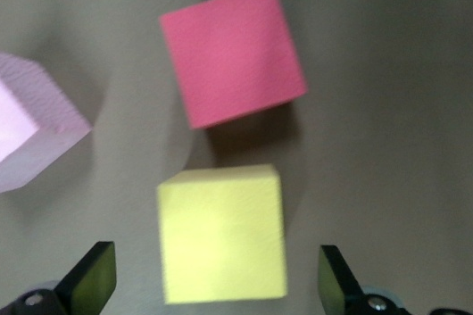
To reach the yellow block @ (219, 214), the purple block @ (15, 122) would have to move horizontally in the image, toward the right.
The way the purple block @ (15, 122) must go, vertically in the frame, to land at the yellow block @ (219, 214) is down.
